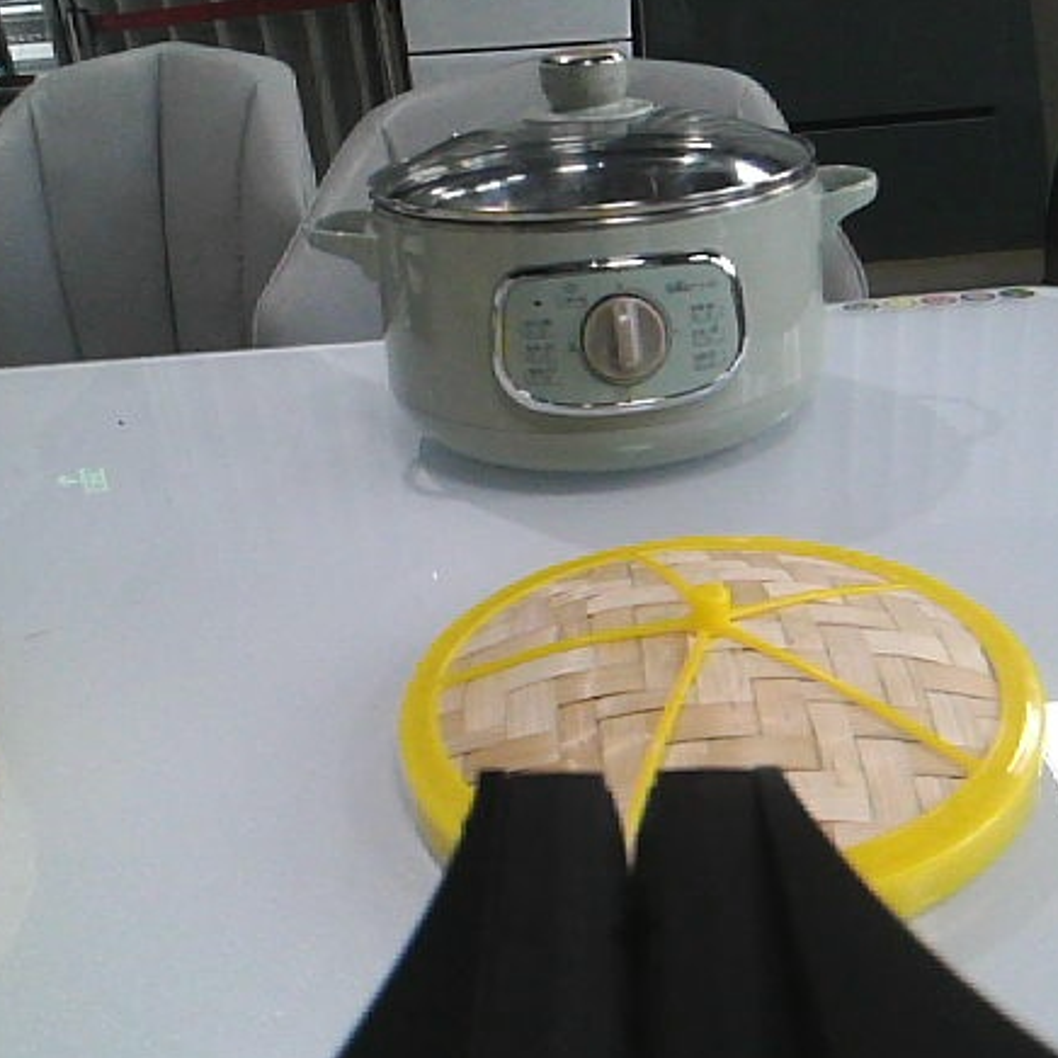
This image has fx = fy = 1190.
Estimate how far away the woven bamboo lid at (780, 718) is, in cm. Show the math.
Actual span ≈ 21.4 cm
Endpoints: (419, 671), (1039, 752)
Span in pixels = √((1039 - 419)² + (752 - 671)²) = 625 px
Depth = focal length · actual span / span in pixels = 1190 · 21.4 / 625 = 40.7 cm
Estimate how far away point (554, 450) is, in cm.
59.4
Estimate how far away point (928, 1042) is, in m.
0.075
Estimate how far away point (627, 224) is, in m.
0.548
